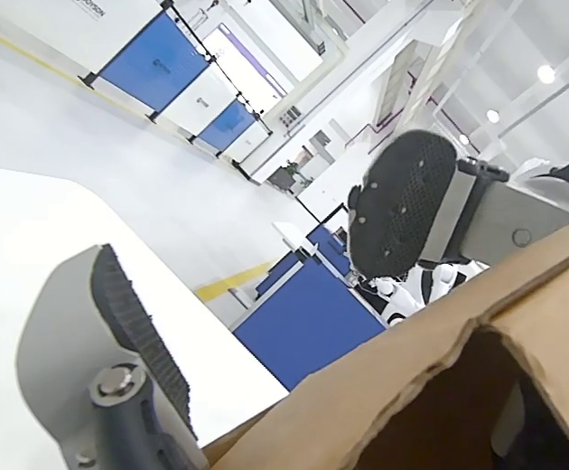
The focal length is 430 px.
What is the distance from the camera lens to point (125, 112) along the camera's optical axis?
4712mm

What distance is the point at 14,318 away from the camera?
0.367 metres

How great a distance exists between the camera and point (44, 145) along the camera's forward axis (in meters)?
2.627

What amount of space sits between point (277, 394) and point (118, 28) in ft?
14.121

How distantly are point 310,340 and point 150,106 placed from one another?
435.9 centimetres

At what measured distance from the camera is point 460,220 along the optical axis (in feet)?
0.597

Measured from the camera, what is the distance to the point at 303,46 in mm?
6592

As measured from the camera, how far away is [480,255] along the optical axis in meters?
0.184

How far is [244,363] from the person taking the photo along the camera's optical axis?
61.0cm

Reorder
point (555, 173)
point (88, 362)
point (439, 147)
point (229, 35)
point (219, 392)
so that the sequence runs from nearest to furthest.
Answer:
point (88, 362) → point (439, 147) → point (555, 173) → point (219, 392) → point (229, 35)

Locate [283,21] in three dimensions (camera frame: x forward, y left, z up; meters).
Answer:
(6.545, 0.014, 3.125)

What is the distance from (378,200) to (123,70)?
15.731ft

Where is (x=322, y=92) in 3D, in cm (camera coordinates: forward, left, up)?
(603.2, -52.9, 195.1)

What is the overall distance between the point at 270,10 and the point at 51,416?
23.705ft

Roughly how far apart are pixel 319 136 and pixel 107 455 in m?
6.650

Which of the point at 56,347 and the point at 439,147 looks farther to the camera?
the point at 439,147

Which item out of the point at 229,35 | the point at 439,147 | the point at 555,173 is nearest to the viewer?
the point at 439,147

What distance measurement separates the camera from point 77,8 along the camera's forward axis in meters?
3.701

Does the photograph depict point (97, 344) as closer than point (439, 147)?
Yes

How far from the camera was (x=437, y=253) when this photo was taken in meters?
0.186

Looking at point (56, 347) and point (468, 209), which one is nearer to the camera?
point (56, 347)

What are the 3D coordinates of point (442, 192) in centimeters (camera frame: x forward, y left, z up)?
(17.5, -6.6, 1.8)

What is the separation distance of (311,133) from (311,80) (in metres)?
0.798
